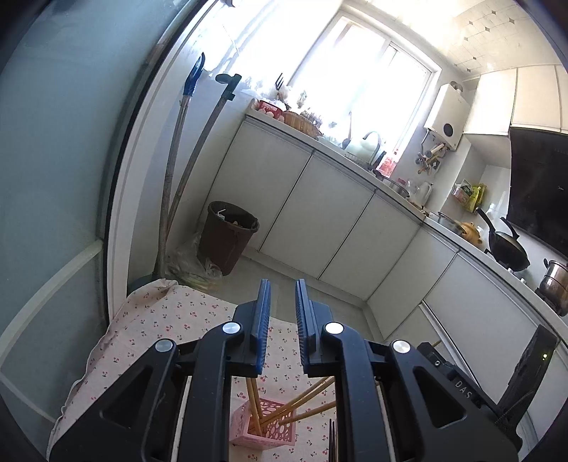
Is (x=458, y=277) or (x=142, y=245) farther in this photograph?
(x=458, y=277)

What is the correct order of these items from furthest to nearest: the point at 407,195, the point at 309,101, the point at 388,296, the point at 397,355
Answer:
the point at 309,101, the point at 407,195, the point at 388,296, the point at 397,355

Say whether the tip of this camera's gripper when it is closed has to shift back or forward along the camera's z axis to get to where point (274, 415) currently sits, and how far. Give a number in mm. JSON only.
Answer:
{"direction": "forward", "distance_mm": 116}

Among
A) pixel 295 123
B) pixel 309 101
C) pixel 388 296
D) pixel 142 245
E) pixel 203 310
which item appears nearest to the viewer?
pixel 203 310

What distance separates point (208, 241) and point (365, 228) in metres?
0.850

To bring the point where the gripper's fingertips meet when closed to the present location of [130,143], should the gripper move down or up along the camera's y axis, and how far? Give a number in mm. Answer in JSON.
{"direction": "up", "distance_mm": 142}

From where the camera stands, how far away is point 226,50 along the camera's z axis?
1.442 feet

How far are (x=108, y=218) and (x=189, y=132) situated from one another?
45.3cm

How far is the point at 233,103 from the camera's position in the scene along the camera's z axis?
76.9cm

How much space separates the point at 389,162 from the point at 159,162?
5.521ft

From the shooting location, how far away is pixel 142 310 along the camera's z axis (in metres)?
0.384

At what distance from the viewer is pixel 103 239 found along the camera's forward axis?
239 millimetres

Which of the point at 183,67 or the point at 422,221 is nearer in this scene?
the point at 183,67

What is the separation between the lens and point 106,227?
0.760 feet

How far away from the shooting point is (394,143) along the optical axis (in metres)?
1.598

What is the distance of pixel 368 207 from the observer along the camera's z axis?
116.0 cm

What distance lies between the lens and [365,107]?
1540 millimetres

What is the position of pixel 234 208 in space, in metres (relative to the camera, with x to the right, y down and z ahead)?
(-0.259, -0.120, 1.118)

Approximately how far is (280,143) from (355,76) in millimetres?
1153

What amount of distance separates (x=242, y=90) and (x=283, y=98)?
78.4 centimetres

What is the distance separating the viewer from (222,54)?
0.437 metres

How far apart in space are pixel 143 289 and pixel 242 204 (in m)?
0.799

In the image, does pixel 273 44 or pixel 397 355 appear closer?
pixel 397 355

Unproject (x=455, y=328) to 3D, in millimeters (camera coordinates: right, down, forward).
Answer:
(724, 406, 642)

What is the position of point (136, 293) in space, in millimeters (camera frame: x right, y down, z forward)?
(-346, 144, 412)

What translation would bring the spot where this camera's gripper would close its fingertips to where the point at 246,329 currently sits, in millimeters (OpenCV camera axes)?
(-15, 4, -50)

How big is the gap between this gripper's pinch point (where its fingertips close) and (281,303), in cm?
102.9
